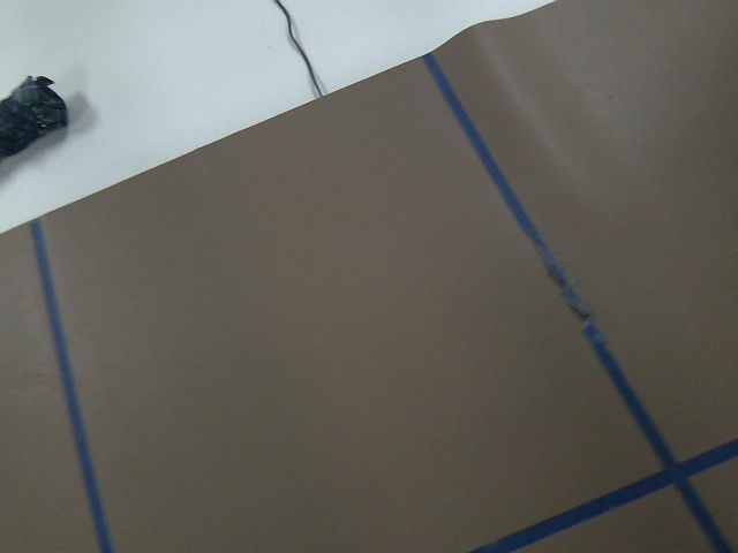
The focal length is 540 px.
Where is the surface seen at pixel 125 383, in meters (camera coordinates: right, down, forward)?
(-0.200, 0.085, 0.438)

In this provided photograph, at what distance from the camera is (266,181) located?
0.479m

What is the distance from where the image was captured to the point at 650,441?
370 millimetres

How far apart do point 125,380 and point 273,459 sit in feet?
0.469

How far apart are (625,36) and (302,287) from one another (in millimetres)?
362

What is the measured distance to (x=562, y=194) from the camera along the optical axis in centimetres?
43.6

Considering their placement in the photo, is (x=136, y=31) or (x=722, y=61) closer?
(x=722, y=61)

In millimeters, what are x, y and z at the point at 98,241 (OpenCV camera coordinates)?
(-245, -35, 484)

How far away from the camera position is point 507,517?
368 millimetres

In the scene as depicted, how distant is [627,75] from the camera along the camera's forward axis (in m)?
0.462

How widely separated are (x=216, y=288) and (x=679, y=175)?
1.276 ft

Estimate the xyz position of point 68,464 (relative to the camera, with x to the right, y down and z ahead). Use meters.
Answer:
(-0.239, 0.147, 0.424)

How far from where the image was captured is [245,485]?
1.312 ft

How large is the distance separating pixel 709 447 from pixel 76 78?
0.777 meters

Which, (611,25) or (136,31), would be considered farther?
(136,31)

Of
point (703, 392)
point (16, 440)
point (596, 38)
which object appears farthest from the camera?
point (596, 38)

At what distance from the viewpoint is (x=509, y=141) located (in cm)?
45.8

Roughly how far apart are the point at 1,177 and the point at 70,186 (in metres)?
0.096

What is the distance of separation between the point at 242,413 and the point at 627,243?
0.327 metres

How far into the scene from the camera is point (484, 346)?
1.335 ft

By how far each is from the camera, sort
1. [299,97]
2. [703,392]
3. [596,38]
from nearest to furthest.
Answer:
[703,392], [596,38], [299,97]

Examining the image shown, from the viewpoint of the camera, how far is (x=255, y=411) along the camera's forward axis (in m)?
0.416

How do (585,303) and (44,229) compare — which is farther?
(44,229)
